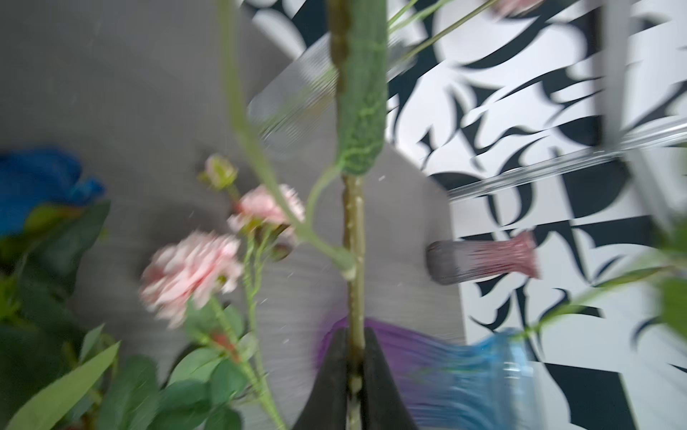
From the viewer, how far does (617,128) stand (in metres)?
0.539

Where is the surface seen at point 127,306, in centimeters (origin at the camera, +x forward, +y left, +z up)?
(19.1, 17.9, -7.5)

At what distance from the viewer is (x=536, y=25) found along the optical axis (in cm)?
39.5

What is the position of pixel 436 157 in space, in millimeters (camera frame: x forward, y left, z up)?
(711, -248, 132)

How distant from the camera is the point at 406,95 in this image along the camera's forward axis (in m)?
0.523

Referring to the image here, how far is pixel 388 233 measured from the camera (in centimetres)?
49.8

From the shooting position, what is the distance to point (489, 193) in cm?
81.1

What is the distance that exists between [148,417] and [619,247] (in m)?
0.878

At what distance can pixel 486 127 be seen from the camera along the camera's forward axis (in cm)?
60.2

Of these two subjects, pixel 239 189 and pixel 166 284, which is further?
pixel 239 189

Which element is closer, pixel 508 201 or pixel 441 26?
pixel 441 26

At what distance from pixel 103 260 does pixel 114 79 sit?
0.153 metres

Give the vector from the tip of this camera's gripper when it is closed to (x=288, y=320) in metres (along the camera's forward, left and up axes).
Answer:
(0.198, 0.077, -0.080)

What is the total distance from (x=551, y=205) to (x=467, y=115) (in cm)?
37.7

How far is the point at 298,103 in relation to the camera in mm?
270

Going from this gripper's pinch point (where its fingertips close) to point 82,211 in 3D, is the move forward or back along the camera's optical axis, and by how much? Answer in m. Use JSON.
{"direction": "forward", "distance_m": 0.049}

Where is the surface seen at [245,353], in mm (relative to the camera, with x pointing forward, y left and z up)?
(243, 109, -140)

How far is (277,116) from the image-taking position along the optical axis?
11.30 inches

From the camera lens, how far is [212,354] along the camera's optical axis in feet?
0.718

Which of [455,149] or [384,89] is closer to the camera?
[384,89]

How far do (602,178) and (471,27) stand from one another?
554mm

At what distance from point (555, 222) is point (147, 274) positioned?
34.39 inches

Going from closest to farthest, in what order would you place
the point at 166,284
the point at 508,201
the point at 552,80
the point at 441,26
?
the point at 166,284 < the point at 441,26 < the point at 552,80 < the point at 508,201

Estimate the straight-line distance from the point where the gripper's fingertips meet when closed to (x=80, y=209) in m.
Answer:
0.175

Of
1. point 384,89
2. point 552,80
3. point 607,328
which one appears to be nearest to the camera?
point 384,89

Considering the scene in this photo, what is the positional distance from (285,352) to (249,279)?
0.092 m

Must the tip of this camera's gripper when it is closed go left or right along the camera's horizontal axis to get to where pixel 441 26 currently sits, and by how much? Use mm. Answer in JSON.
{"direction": "right", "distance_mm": 149}
